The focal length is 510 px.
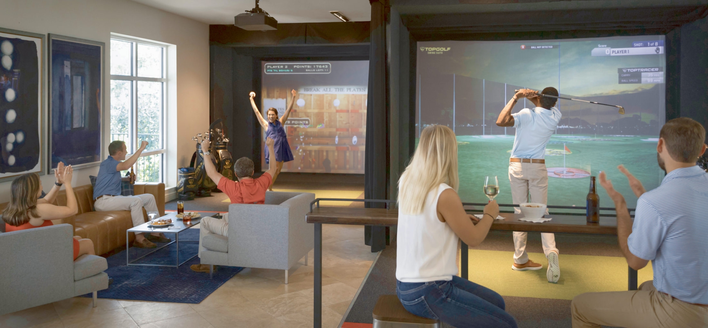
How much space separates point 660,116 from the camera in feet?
19.1

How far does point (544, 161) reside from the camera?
428cm

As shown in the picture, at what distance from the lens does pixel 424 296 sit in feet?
6.71

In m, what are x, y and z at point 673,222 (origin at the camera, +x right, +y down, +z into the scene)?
(1.15, 0.21, 1.84)

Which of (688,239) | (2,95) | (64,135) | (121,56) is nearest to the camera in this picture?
(688,239)

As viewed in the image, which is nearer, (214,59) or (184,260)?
(184,260)

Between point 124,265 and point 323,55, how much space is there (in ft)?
18.0

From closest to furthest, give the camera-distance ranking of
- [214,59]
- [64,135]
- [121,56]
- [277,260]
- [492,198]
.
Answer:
[492,198], [277,260], [64,135], [121,56], [214,59]

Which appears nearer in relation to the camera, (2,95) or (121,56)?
(2,95)

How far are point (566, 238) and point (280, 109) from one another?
621cm

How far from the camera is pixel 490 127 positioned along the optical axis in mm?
6184

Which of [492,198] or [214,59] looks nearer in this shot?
[492,198]

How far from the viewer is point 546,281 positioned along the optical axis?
4.22 metres

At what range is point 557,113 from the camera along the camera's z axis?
14.1ft

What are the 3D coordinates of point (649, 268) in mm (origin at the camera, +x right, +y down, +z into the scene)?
(2702, 954, 4664)

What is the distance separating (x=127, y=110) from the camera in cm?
736

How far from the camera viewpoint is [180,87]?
821 centimetres

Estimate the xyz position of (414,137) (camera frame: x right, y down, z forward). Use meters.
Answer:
(0.71, -0.32, 6.02)

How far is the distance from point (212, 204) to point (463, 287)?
20.4 feet

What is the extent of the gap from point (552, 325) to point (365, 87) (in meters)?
7.26

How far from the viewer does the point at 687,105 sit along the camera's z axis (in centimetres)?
543

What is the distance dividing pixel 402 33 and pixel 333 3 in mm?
1875

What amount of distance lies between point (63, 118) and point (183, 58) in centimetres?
279
